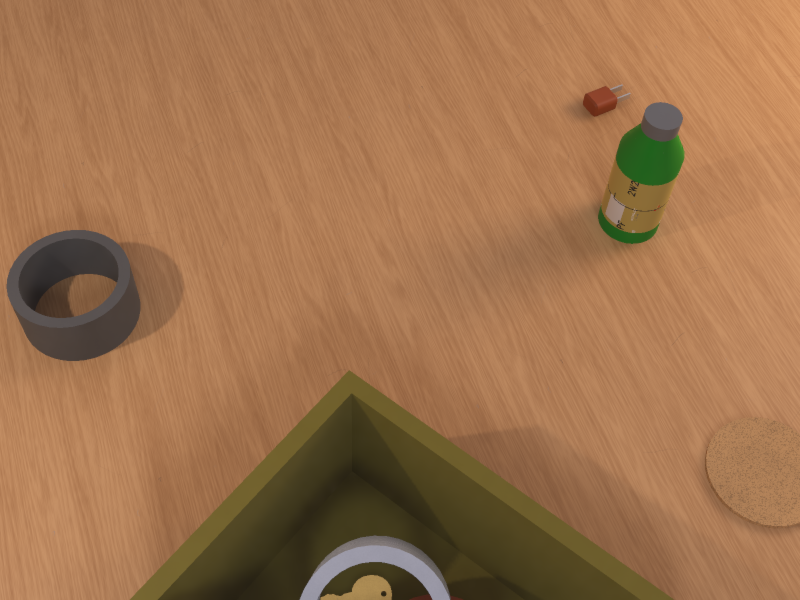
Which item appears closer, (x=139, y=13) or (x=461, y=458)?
(x=461, y=458)

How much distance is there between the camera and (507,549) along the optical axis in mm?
688

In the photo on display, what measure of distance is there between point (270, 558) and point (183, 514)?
0.075 m

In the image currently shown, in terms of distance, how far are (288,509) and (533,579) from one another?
0.556 feet

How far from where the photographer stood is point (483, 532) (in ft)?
2.280

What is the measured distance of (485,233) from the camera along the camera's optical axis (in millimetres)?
914

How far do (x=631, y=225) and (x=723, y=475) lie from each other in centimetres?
22.7

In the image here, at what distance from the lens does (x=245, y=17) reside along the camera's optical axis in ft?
3.480

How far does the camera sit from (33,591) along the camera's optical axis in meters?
0.722

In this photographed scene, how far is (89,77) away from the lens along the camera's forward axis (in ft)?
3.296

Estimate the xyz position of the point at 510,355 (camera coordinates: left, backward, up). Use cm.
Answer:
(-8.9, -84.4, -4.5)

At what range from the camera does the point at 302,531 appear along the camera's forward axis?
750mm

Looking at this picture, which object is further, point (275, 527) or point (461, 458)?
point (275, 527)

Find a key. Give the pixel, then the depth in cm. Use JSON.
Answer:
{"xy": [365, 590], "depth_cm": 72.4}

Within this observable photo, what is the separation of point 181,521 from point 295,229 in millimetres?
277

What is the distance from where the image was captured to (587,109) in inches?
39.40

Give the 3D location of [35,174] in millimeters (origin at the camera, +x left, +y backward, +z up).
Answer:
(324, -934, 112)

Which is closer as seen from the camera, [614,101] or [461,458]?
[461,458]
